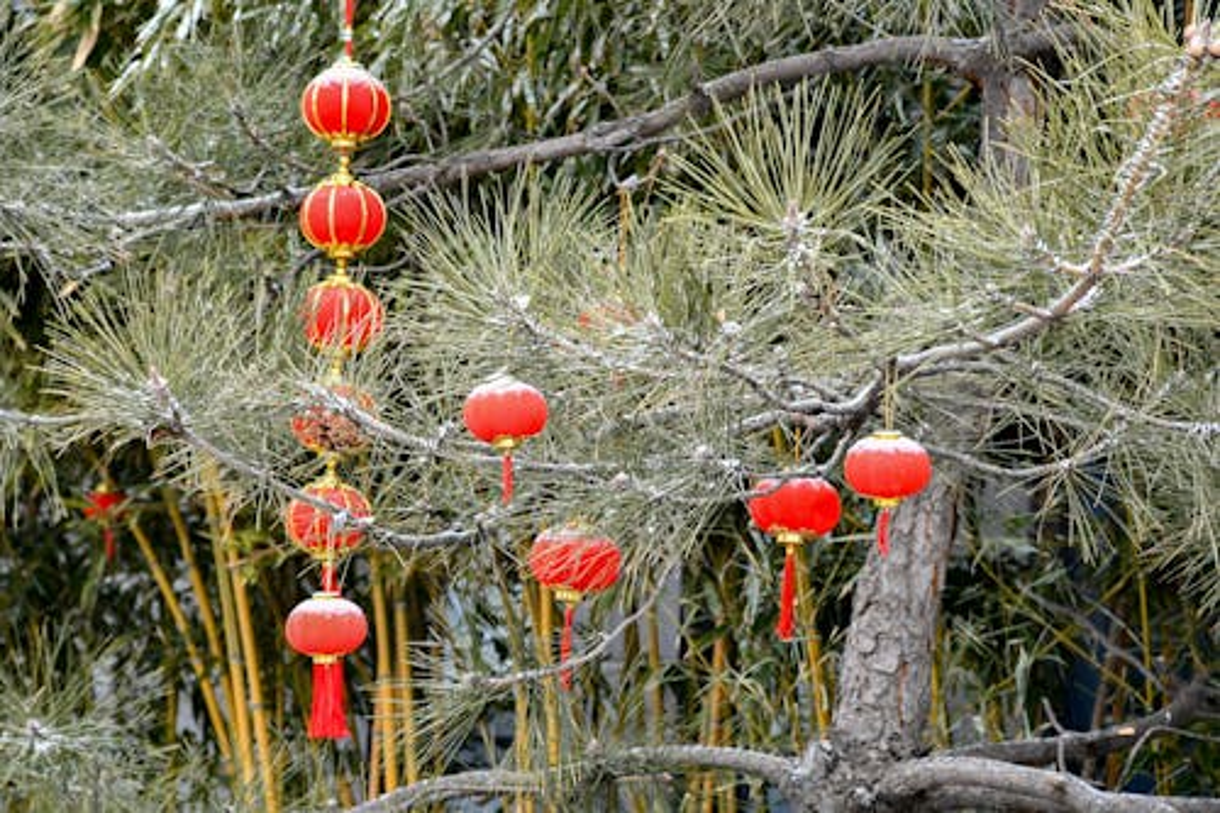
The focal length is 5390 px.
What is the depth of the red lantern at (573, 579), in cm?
534.4
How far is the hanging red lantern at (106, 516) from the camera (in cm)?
661.4
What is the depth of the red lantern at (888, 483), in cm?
502.0
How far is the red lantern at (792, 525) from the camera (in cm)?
522.4
